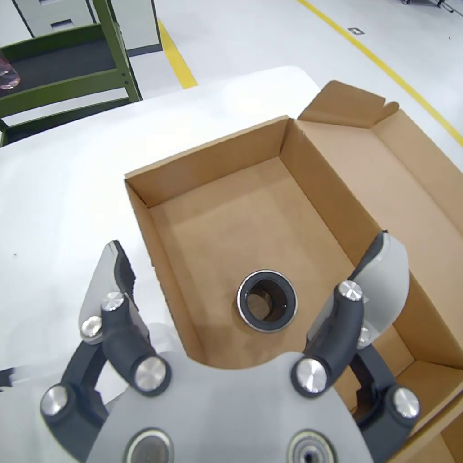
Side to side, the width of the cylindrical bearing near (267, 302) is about 0.050 m.
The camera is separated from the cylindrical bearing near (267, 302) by 0.235 m.
